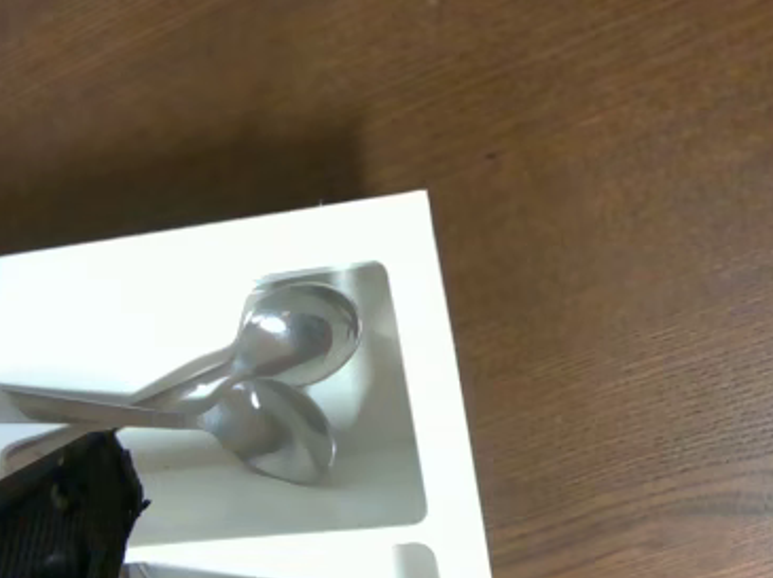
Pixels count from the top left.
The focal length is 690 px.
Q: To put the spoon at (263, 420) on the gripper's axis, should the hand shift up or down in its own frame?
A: down
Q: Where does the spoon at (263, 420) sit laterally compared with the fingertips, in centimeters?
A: left: 7.7 centimeters
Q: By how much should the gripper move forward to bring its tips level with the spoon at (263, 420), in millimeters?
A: about 145 millimeters
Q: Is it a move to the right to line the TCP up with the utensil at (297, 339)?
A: no
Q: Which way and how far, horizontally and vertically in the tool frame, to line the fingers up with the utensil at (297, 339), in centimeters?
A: left: 6.3 centimeters; down: 8.6 centimeters
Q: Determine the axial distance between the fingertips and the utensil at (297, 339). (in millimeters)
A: about 155 millimeters
